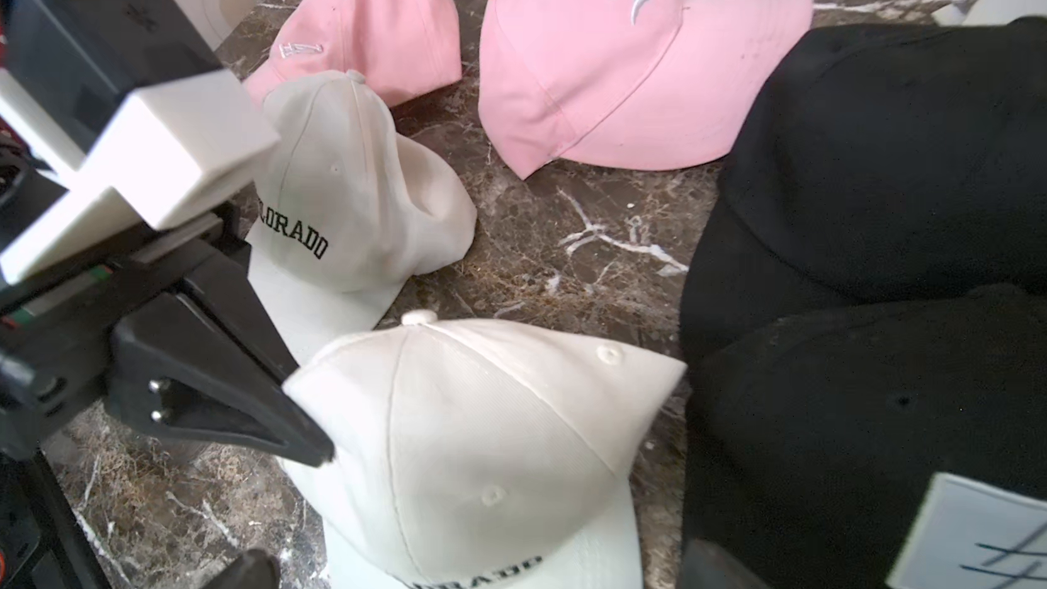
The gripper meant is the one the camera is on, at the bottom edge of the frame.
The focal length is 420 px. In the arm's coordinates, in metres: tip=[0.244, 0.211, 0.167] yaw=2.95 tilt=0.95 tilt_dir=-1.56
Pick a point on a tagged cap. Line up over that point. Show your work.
Tagged cap: at (485, 421)
Where the gripper would land: (559, 557)
Gap right in the image ~ -0.007 m
Gap up in the image ~ 0.038 m
Image right, in the arm's axes = (cos(yaw), sin(yaw)) = (cos(2.95), sin(2.95)) = (-0.982, 0.190)
Image up, in the arm's axes = (-sin(yaw), cos(yaw)) = (-0.190, -0.982)
Move = gap right * image right + gap up * image up = -0.007 * (-0.982, 0.190) + 0.038 * (-0.190, -0.982) = (0.000, -0.039) m
Target = tip + move = (0.244, 0.211) + (0.000, -0.039) = (0.244, 0.172) m
Length of the move = sqrt(0.000**2 + (-0.039)**2) = 0.039 m
Lined up before the move (within 0.02 m)? 0.039 >= 0.02, so no
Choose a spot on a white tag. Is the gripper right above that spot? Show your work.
White tag: at (980, 537)
Where the gripper would land: (559, 557)
Gap right in the image ~ 0.143 m
Gap up in the image ~ 0.008 m
Image right, in the arm's axes = (cos(yaw), sin(yaw)) = (cos(2.95), sin(2.95)) = (-0.982, 0.190)
Image up, in the arm's axes = (-sin(yaw), cos(yaw)) = (-0.190, -0.982)
Move = gap right * image right + gap up * image up = 0.143 * (-0.982, 0.190) + 0.008 * (-0.190, -0.982) = (-0.142, 0.019) m
Target = tip + move = (0.244, 0.211) + (-0.142, 0.019) = (0.102, 0.230) m
Length of the move = sqrt((-0.142)**2 + 0.019**2) = 0.143 m
Lined up (within 0.02 m)? 0.143 >= 0.02, so no
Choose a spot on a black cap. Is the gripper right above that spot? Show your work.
Black cap: at (905, 180)
Where the gripper would land: (559, 557)
Gap right in the image ~ 0.168 m
Gap up in the image ~ 0.141 m
Image right, in the arm's axes = (cos(yaw), sin(yaw)) = (cos(2.95), sin(2.95)) = (-0.982, 0.190)
Image up, in the arm's axes = (-sin(yaw), cos(yaw)) = (-0.190, -0.982)
Move = gap right * image right + gap up * image up = 0.168 * (-0.982, 0.190) + 0.141 * (-0.190, -0.982) = (-0.192, -0.107) m
Target = tip + move = (0.244, 0.211) + (-0.192, -0.107) = (0.052, 0.104) m
Length of the move = sqrt((-0.192)**2 + (-0.107)**2) = 0.220 m
Lined up (within 0.02 m)? 0.220 >= 0.02, so no
